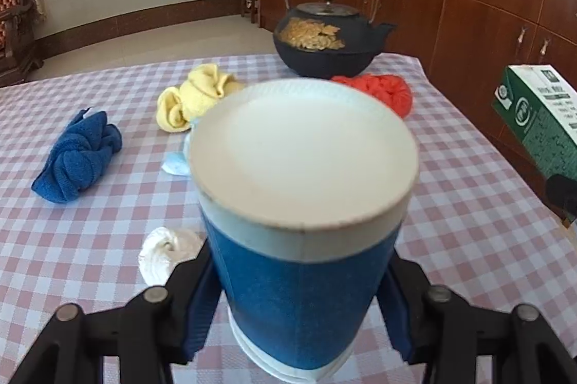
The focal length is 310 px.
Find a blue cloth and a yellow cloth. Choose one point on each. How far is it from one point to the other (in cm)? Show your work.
Blue cloth: at (86, 145), depth ≈ 23.1 cm
Yellow cloth: at (206, 85), depth ≈ 29.8 cm
Gap in the image plane ≈ 11.2 cm
Depth gap = 29.8 − 23.1 = 6.7 cm
Distance = √(gap in the image plane² + depth gap²) = √(11.2² + 6.7²) = 13.1 cm
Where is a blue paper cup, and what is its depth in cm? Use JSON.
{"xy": [303, 171], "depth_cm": 6.3}
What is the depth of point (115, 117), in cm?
33.7
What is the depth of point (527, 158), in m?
0.88
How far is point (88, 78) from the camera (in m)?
0.43
